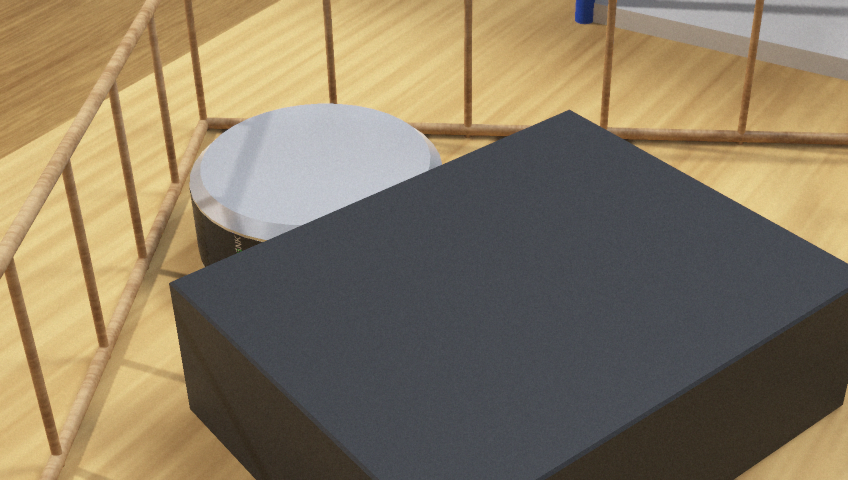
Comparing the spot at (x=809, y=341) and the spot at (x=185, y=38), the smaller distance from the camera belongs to the spot at (x=809, y=341).
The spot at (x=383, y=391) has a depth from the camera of 316 mm.
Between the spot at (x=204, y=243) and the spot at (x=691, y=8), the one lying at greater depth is the spot at (x=691, y=8).
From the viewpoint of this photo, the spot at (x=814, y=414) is 369 mm away.
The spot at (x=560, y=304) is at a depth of 343 mm.
